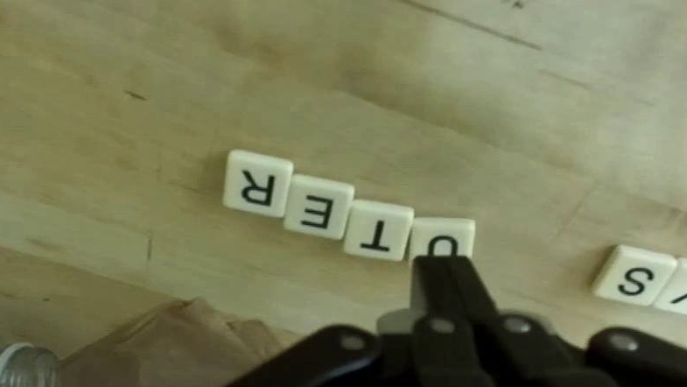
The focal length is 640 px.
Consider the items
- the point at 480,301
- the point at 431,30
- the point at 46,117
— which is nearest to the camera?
the point at 480,301

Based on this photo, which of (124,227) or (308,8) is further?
(124,227)

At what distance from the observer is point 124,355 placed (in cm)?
23.2

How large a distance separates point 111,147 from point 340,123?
0.068 meters

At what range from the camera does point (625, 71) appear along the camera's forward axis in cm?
16.5

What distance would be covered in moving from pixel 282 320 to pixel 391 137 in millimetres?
82

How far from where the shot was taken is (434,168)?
0.604 feet

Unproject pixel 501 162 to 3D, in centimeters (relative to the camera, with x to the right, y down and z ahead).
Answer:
(4.4, -0.8, 18.2)

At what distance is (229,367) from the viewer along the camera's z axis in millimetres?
234

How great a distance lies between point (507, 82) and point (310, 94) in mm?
51

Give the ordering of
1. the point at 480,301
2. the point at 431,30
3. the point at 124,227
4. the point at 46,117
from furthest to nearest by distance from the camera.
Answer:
the point at 124,227 → the point at 46,117 → the point at 431,30 → the point at 480,301

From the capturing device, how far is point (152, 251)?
0.682ft

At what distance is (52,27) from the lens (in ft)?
0.549

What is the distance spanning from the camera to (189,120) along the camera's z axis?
18.0 centimetres

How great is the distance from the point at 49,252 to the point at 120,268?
24 millimetres

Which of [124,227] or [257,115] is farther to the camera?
[124,227]

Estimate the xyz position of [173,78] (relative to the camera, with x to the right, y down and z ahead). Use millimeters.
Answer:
(-46, -31, 173)

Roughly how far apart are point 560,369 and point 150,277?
0.489 feet

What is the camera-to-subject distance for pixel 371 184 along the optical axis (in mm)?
188

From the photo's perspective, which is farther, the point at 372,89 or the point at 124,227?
the point at 124,227

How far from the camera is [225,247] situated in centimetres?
20.5

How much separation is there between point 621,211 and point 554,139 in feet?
0.107

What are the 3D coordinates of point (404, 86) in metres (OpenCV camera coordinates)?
(0.016, -0.028, 0.171)
